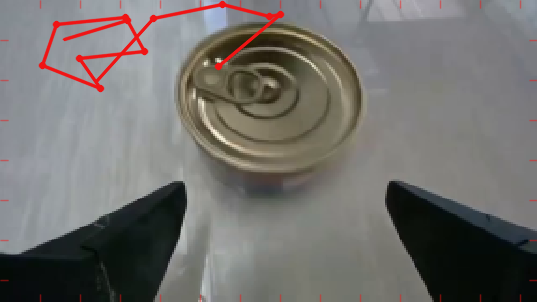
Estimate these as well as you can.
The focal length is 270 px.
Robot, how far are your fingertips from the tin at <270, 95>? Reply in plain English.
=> 0.050 m in a straight line.
